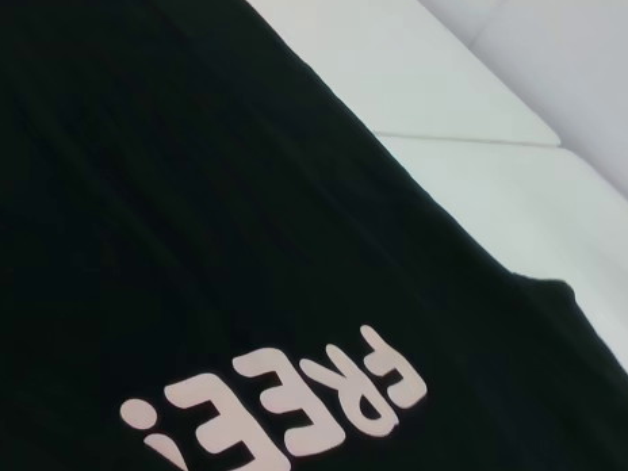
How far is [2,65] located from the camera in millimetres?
417

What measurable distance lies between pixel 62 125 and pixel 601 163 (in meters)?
0.677

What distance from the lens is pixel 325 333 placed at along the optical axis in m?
0.400

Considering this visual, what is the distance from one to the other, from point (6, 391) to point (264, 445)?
9.8cm

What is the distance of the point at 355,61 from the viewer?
732 millimetres

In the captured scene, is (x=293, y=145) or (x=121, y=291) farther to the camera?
(x=293, y=145)

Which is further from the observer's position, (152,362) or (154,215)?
(154,215)

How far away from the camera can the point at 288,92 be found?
0.588m

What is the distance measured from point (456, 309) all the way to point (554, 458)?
0.103 m

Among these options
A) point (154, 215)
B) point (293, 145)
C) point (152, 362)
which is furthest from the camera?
point (293, 145)

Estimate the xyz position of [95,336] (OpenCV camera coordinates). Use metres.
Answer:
(-0.083, 0.038, 0.317)

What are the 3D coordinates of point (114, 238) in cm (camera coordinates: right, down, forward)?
(-8.7, 0.2, 36.6)

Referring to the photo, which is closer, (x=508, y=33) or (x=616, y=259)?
(x=616, y=259)

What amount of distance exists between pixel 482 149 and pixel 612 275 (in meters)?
0.161

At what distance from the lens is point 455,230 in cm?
54.4

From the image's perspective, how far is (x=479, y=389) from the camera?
0.437 meters

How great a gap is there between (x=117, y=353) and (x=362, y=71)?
0.464 m

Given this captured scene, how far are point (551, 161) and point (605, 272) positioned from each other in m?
0.189

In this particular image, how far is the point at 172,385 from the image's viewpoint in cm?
32.0

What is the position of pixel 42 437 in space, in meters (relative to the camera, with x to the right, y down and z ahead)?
(-0.087, 0.065, 0.271)

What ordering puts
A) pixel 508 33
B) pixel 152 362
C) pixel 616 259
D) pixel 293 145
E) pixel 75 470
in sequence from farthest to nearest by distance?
pixel 508 33 > pixel 616 259 > pixel 293 145 > pixel 152 362 > pixel 75 470

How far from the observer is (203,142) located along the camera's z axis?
18.59 inches

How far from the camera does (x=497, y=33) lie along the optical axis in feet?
3.237
